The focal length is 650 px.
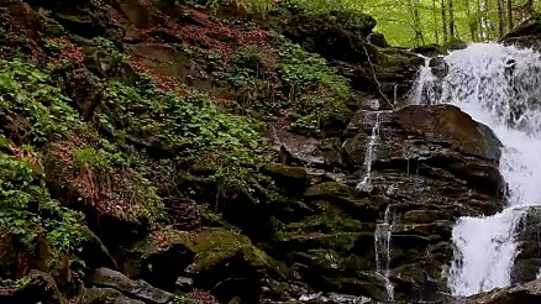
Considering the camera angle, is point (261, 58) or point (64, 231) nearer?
point (64, 231)

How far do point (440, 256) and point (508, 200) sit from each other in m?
2.98

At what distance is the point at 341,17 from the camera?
2046 centimetres

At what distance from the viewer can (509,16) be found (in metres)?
25.3

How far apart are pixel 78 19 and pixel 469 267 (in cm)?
996

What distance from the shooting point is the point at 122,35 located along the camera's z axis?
15769mm

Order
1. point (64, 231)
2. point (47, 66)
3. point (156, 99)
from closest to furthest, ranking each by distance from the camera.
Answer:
point (64, 231) < point (47, 66) < point (156, 99)

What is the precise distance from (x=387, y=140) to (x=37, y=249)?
10.4 metres

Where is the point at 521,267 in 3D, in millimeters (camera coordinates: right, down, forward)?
(4757, 2186, 12208)

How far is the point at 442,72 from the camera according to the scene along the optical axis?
19.3 m

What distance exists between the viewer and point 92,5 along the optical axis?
50.1 feet

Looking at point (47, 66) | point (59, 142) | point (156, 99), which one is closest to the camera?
point (59, 142)

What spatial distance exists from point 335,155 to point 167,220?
5.97 metres

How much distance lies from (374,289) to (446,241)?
189 cm

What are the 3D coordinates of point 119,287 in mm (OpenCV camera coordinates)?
(-1908, 1706, 8117)

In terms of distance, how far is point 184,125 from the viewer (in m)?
13.6

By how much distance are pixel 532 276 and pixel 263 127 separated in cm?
680

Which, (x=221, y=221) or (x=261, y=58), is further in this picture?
(x=261, y=58)

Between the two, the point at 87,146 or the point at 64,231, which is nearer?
the point at 64,231

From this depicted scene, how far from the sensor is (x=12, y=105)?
9369mm

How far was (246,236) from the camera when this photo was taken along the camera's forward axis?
39.2 feet

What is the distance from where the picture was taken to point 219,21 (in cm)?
1942

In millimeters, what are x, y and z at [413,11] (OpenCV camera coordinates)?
(6279, -6161, 28816)
